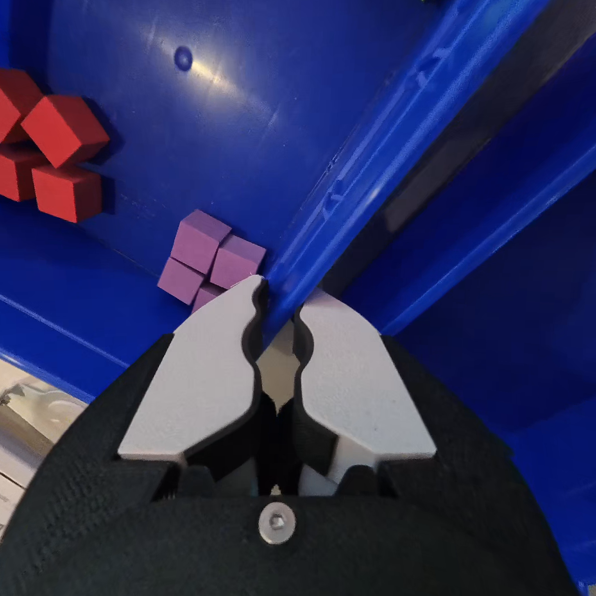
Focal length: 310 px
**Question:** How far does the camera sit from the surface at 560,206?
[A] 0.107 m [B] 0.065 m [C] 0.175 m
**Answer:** [C] 0.175 m

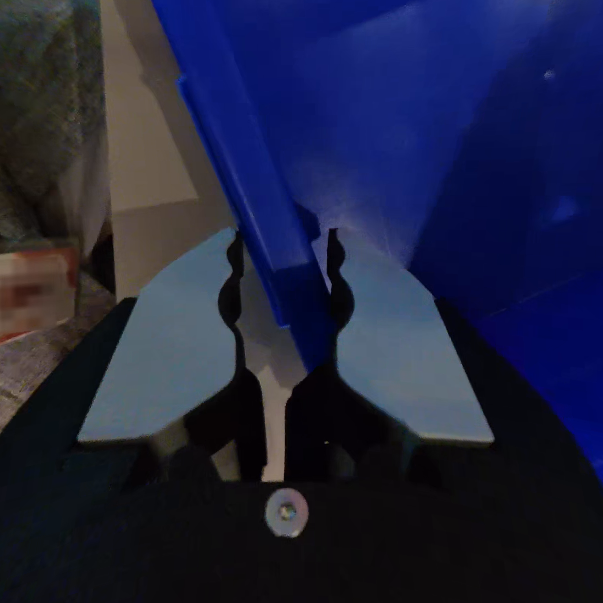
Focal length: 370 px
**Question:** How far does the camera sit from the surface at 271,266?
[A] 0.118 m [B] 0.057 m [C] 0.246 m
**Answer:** [A] 0.118 m

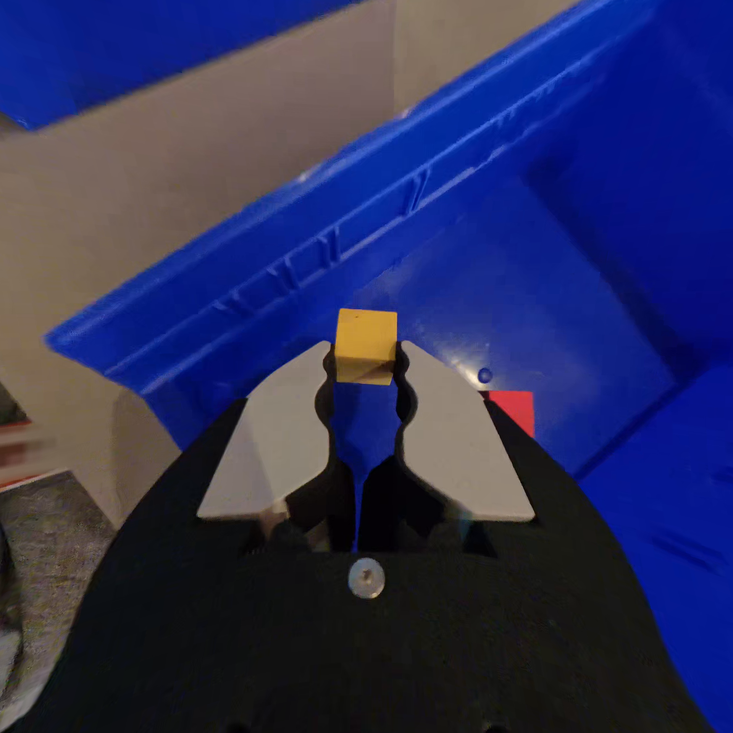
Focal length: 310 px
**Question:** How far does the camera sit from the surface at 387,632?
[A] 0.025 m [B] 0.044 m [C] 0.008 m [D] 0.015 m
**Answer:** [B] 0.044 m

